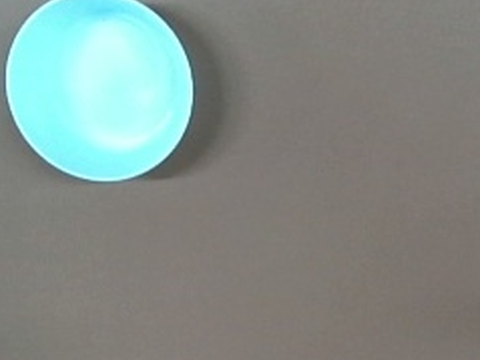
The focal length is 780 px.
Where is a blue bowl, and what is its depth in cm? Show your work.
Pixel: (97, 67)
Edge pixels: (7, 85), (191, 85)
Apparent span = 191 − 7 = 184 px
True span ≈ 12.2 cm
Depth = focal length × true span ÷ apparent span = 780 × 12.2 ÷ 184 = 51.7 cm
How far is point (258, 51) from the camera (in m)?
0.53
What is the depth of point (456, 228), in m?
0.56
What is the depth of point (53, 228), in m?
0.57
